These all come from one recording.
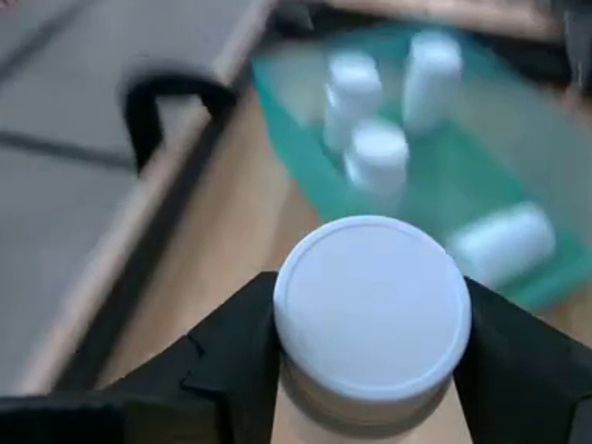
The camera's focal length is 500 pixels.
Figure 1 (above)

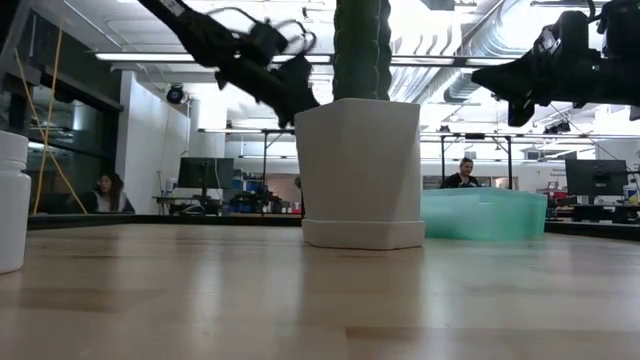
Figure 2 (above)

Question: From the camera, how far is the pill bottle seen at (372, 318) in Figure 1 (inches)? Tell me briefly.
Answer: 3.5 in from the camera.

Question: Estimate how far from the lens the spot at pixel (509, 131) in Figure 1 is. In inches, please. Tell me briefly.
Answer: 15.9 in or so.

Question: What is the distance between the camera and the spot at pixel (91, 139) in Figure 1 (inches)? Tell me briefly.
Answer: It's 70.0 in away.

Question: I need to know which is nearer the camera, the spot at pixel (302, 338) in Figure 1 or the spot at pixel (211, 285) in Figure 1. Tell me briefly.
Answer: The spot at pixel (302, 338) in Figure 1 sits closer.

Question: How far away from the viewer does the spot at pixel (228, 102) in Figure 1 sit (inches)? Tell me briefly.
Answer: Depth: 17.2 in.

